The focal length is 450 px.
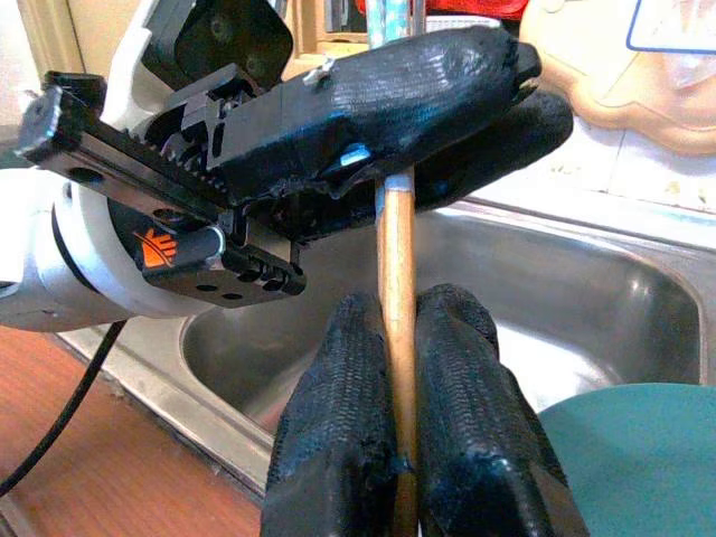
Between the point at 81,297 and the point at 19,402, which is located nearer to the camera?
the point at 81,297

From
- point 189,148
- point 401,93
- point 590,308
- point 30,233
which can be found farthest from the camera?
point 590,308

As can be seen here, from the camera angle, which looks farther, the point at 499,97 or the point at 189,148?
the point at 189,148

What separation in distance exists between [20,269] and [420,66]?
142mm

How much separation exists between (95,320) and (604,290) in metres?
0.448

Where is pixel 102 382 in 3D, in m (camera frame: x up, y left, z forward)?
(-0.071, 0.156, 0.274)

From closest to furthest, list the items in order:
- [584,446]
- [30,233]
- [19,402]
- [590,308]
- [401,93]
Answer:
[401,93], [30,233], [584,446], [19,402], [590,308]

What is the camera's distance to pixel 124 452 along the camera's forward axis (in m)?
0.229

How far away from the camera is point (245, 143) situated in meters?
0.098

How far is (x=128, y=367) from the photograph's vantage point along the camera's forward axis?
0.281 meters

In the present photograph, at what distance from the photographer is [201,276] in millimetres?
115

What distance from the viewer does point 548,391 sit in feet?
1.547

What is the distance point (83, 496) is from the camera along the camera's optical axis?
0.208m

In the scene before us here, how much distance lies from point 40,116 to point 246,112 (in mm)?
39

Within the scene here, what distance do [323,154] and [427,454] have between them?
5.9 centimetres

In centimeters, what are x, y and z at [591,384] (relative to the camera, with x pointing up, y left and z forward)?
(-12.3, -24.0, 46.6)

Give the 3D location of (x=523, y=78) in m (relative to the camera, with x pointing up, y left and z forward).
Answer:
(0.036, -0.032, 0.088)

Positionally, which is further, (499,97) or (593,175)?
(593,175)

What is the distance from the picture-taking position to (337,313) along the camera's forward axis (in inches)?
3.51

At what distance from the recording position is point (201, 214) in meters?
0.104

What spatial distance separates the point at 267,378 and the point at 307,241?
1.135 ft

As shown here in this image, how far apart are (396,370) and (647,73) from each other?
1.604ft

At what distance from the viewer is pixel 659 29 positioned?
393 mm
